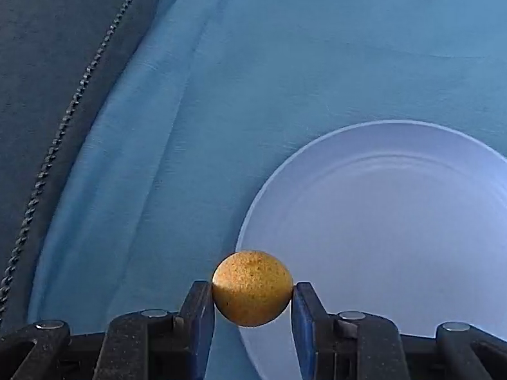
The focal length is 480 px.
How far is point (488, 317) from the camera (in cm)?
24.6
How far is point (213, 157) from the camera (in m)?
0.315
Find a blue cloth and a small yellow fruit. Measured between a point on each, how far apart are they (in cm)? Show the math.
Blue cloth: at (323, 25), depth ≈ 36.4 cm
Small yellow fruit: at (252, 286), depth ≈ 13.2 cm
Gap in the image plane ≈ 16.1 cm
Depth gap = 36.4 - 13.2 = 23.2 cm
Straight-line distance = √(gap in the image plane² + depth gap²) = √(16.1² + 23.2²) = 28.2 cm
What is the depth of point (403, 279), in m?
0.262
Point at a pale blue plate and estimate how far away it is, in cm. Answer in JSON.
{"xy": [405, 222], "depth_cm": 27.7}
